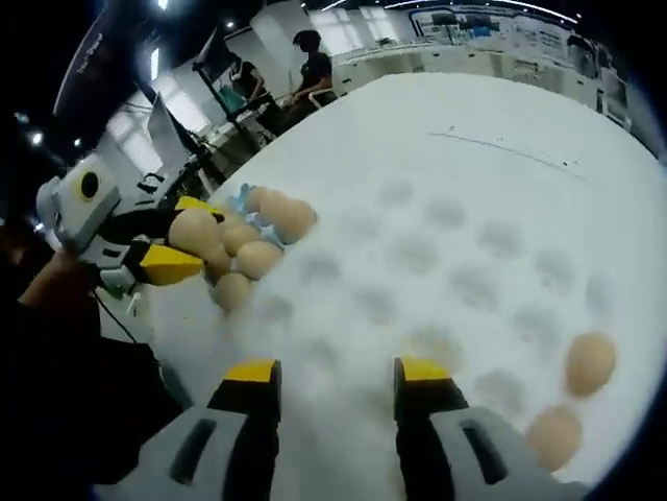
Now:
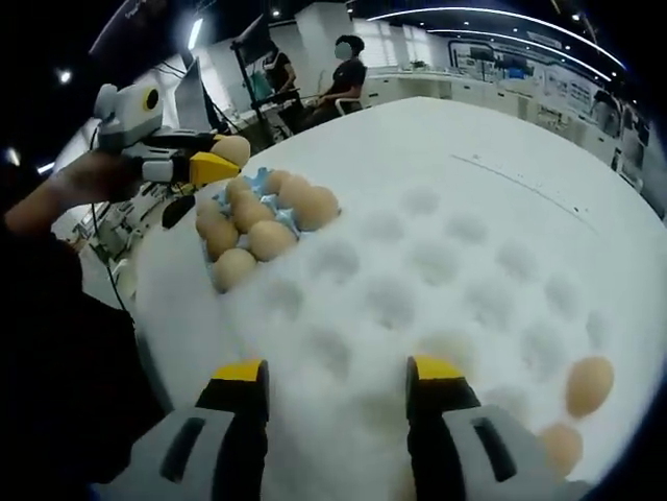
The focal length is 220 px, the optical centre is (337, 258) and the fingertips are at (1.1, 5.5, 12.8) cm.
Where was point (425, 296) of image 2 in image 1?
[410, 289]
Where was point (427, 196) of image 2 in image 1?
[402, 185]
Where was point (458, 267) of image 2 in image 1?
[439, 254]
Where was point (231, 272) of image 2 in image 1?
[230, 294]
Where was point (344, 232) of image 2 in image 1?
[324, 238]
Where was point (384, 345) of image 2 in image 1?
[373, 344]
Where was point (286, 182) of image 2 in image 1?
[264, 199]
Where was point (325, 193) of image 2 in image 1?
[300, 205]
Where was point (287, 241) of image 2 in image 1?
[273, 257]
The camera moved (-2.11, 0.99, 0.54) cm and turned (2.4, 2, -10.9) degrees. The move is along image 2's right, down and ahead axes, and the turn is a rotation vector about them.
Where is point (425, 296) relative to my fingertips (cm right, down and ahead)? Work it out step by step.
Same point in image 1: (410, 289)
Lens distortion: too large to triangulate
Depth ≈ 13.4 cm
Right of the camera ≈ 5.7 cm
Down from the camera ≈ 2.5 cm
Offset = (right, down, depth) − fingertips = (5.7, 2.5, 13.4) − (1.1, 5.5, 12.8) = (4.6, -3.0, 0.6) cm
Would closing now pinch that exact spot? no
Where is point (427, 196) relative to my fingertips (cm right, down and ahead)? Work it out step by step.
Same point in image 1: (402, 185)
Lens distortion: too large to triangulate
Depth ≈ 20.2 cm
Right of the camera ≈ 9.1 cm
Down from the camera ≈ -6.2 cm
Offset = (right, down, depth) − fingertips = (9.1, -6.2, 20.2) − (1.1, 5.5, 12.8) = (8.0, -11.7, 7.4) cm
Would closing now pinch that exact spot? no
